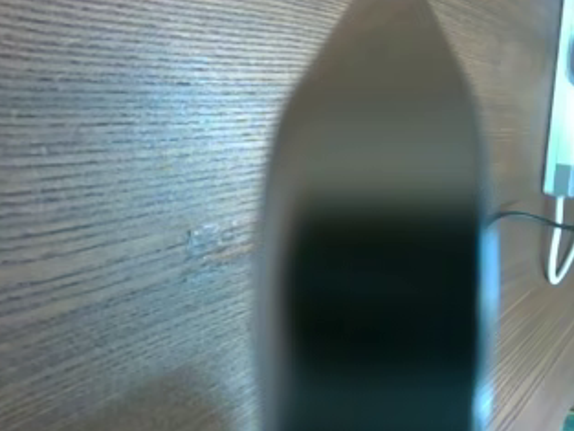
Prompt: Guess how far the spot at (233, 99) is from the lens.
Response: Approximately 205 millimeters.

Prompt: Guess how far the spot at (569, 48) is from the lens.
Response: Approximately 488 millimeters.

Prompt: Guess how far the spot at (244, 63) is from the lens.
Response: Approximately 207 millimeters.

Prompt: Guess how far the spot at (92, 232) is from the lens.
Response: Approximately 171 millimeters.

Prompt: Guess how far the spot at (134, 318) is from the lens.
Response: Approximately 185 millimeters.

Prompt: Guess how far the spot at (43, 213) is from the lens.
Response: Approximately 160 millimeters.

